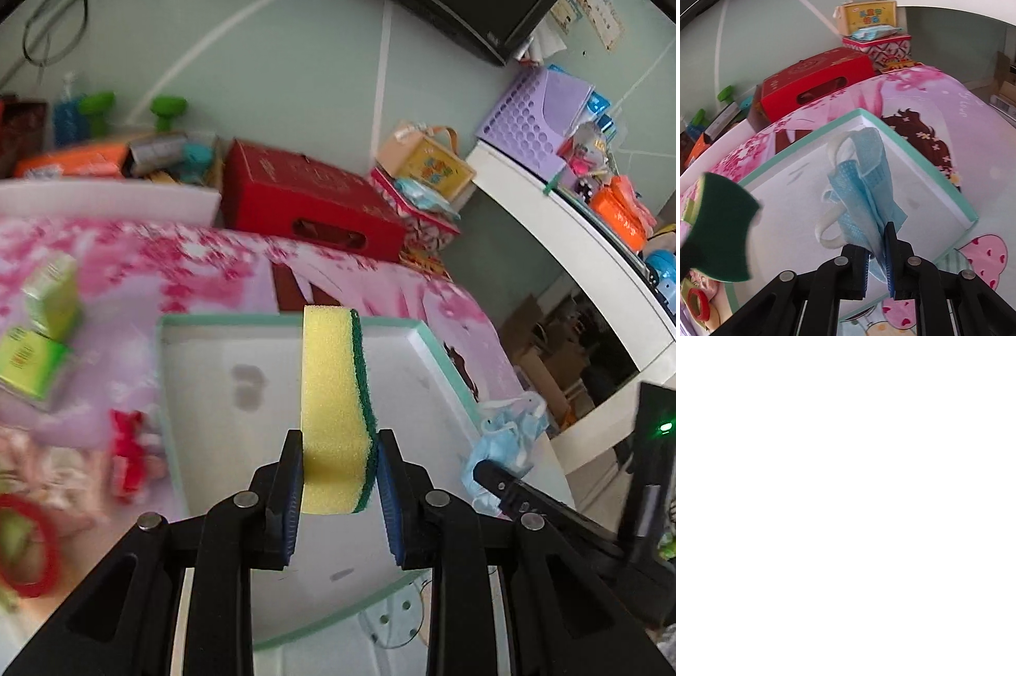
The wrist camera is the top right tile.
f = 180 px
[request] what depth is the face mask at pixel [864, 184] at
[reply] approximately 0.091 m
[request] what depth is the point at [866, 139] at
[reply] approximately 0.094 m
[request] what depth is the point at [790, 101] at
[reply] approximately 0.448 m
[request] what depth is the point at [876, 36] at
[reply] approximately 0.450 m
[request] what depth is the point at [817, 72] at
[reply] approximately 0.438 m
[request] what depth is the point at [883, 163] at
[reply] approximately 0.094 m
